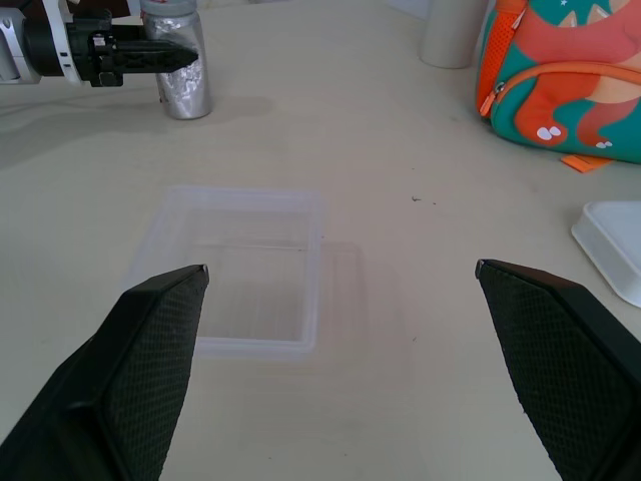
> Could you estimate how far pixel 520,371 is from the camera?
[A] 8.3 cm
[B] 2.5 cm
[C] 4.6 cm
A
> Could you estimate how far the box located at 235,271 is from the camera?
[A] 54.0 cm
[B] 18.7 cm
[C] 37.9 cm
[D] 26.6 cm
D
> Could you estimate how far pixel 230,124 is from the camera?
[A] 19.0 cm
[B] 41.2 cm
B
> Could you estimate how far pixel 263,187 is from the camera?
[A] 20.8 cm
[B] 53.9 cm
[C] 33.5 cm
C
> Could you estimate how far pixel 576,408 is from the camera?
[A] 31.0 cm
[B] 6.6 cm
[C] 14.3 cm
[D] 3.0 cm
B
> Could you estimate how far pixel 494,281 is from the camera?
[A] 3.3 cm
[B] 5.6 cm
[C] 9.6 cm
C
